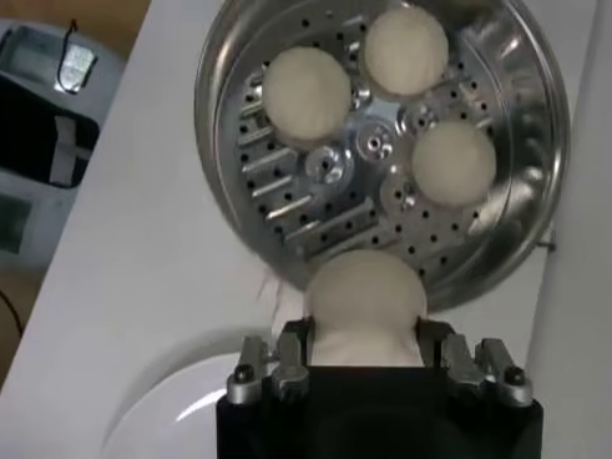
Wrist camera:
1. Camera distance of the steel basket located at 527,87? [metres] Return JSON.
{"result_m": 0.346}
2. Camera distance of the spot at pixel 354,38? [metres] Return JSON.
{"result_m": 0.379}
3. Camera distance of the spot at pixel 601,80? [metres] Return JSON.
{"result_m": 0.549}
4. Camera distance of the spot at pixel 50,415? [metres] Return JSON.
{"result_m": 0.465}
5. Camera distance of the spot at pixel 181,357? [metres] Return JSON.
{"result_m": 0.483}
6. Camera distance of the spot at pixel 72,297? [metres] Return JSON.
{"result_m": 0.480}
